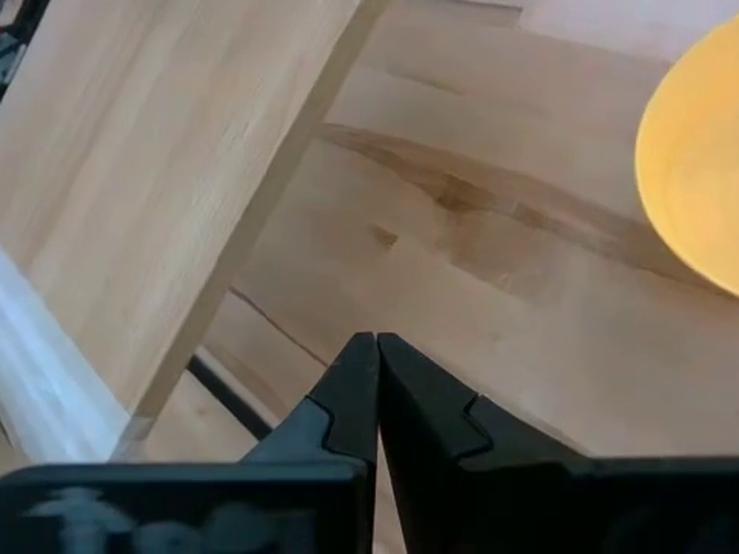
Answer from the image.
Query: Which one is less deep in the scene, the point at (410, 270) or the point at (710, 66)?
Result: The point at (710, 66).
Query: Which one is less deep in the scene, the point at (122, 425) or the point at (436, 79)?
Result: The point at (122, 425).
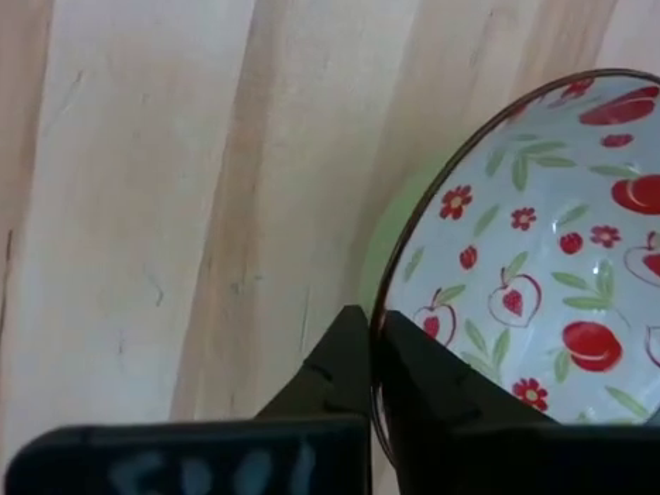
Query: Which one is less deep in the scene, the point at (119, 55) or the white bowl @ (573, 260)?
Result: The point at (119, 55).
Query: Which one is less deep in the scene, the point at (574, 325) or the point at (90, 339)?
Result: The point at (90, 339).
